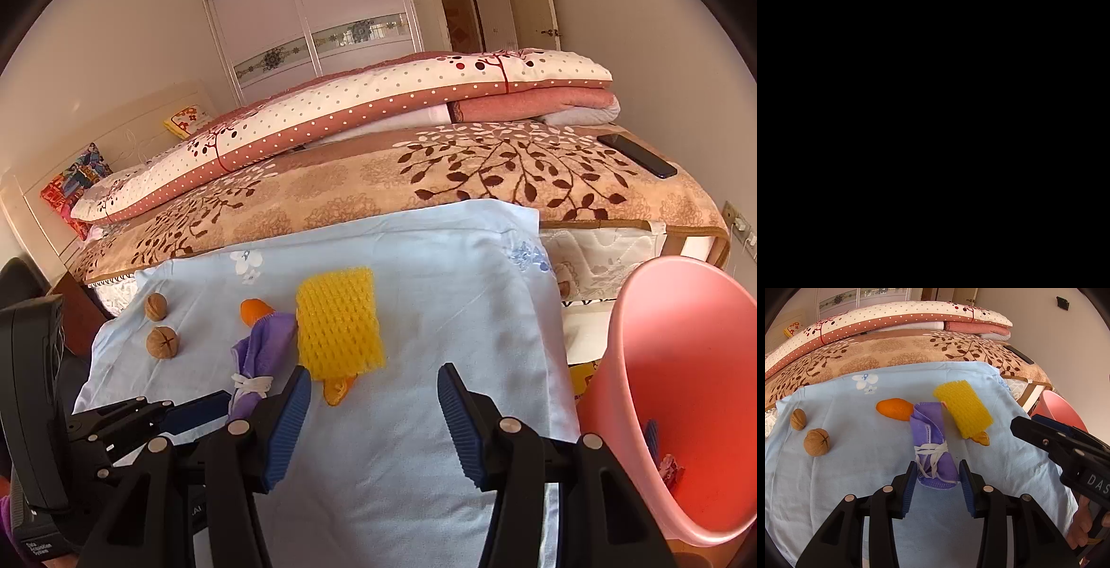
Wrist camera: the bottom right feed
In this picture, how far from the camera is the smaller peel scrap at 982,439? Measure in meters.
0.150 m
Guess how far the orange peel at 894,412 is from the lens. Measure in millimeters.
161 mm
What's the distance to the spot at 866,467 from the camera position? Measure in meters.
0.123 m
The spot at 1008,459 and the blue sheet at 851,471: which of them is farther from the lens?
the spot at 1008,459
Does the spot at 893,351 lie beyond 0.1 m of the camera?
yes
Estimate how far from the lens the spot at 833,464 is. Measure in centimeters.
11.4 cm
